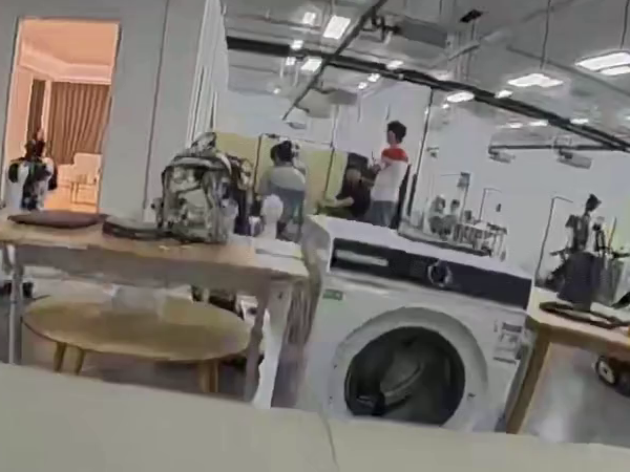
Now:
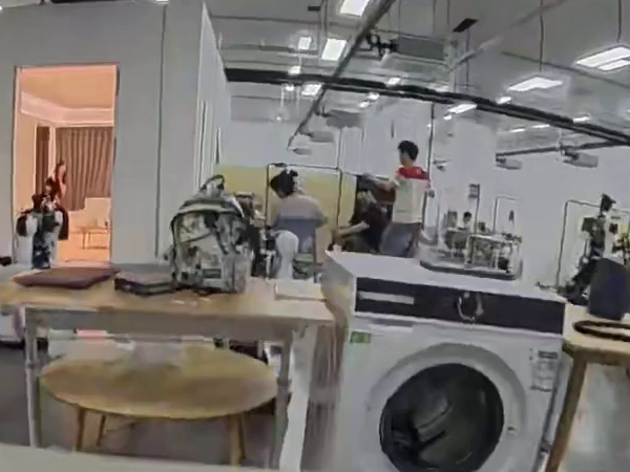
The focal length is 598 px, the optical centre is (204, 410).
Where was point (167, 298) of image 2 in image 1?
[152, 243]
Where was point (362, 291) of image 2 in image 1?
[338, 250]
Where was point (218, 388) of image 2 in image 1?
[194, 335]
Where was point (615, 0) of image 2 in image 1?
[622, 7]
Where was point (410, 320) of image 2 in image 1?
[381, 282]
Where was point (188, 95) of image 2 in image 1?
[188, 59]
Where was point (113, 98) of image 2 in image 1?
[113, 56]
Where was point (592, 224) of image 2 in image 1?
[577, 222]
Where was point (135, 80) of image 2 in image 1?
[137, 40]
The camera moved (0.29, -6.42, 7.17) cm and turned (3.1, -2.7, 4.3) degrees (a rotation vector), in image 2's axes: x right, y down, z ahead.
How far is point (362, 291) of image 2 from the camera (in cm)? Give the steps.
Same point in image 1: (338, 250)
Lens distortion: too large to triangulate
Depth ≈ 137.1 cm
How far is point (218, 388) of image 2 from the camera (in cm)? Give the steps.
Same point in image 1: (194, 335)
Lens distortion: small
With the camera's turn undone = (194, 335) rotated by (-3.1, 2.7, -4.3) degrees = (218, 368)
Shift in y = 368 − 388 = -20 px
Pixels from centre = 368 − 410 = -42 px
Depth = (focal length × move down − pixels from centre × move ahead) ÷ shift = (598 × (-6.42) − (-42) × 7.17) ÷ (-20) = (-3839.16 − (-301.14)) ÷ (-20) = -3538.02 ÷ (-20) = 176.9 cm
